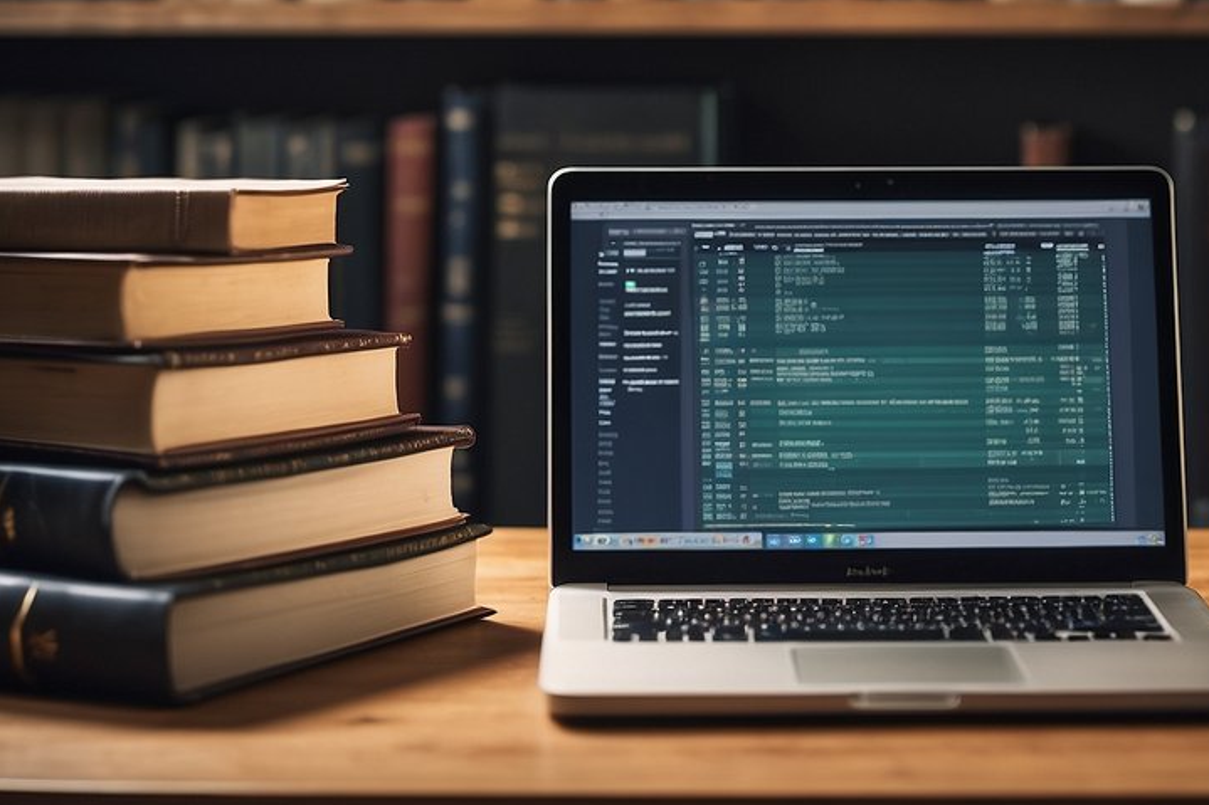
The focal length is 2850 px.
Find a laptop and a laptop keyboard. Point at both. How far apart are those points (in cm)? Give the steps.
Laptop: at (871, 444), depth ~ 142.7 cm
Laptop keyboard: at (883, 620), depth ~ 134.8 cm
Difference across the image ~ 7.7 cm
Depth difference = 142.7 - 134.8 = 7.9 cm
Total distance = sqrt(difference across the image**2 + depth difference**2) = sqrt(7.7**2 + 7.9**2) = 11.0 cm
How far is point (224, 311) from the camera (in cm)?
135.8
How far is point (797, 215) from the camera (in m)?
1.451
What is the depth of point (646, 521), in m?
1.413
